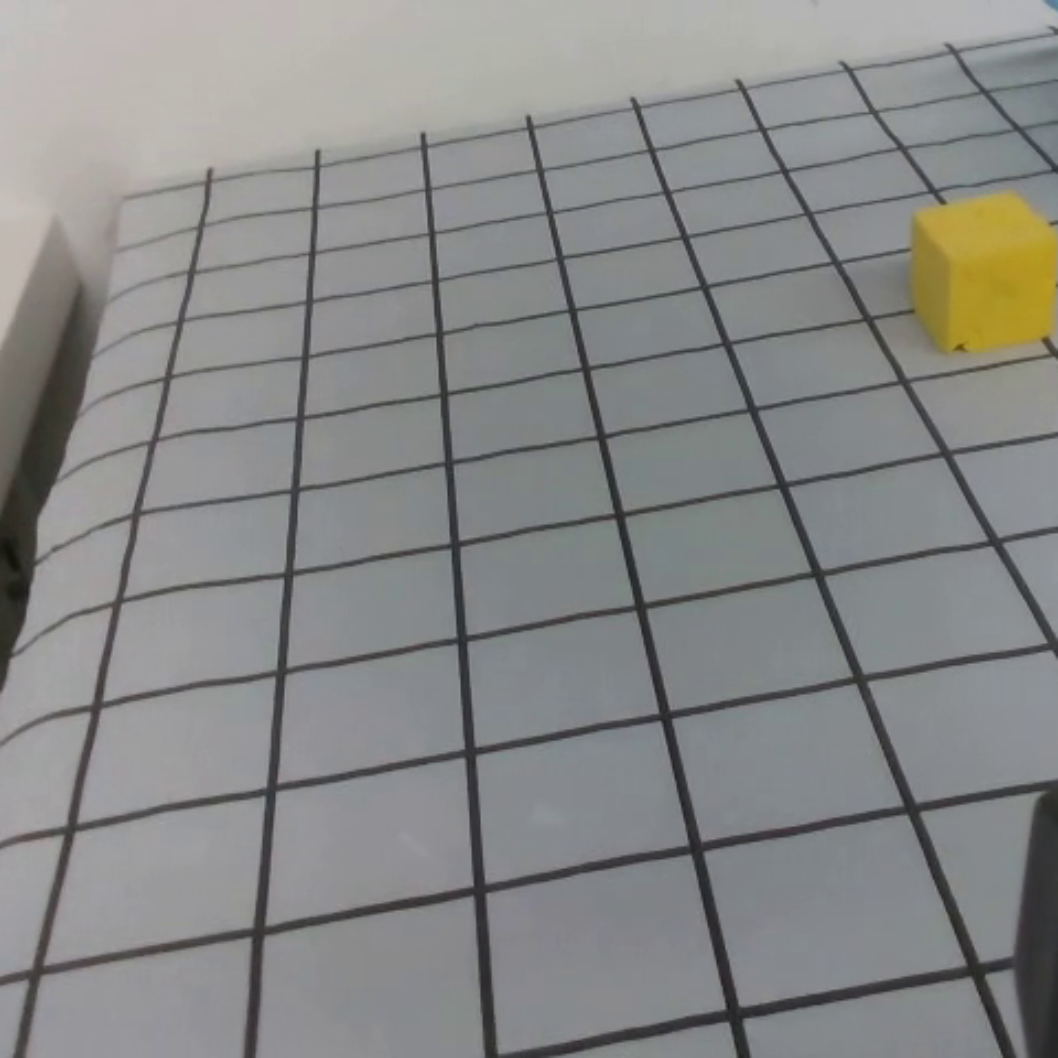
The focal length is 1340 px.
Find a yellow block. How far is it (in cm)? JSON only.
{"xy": [984, 254], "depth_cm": 44.4}
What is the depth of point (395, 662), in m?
0.381
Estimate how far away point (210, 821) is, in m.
0.343
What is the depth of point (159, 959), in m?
0.312
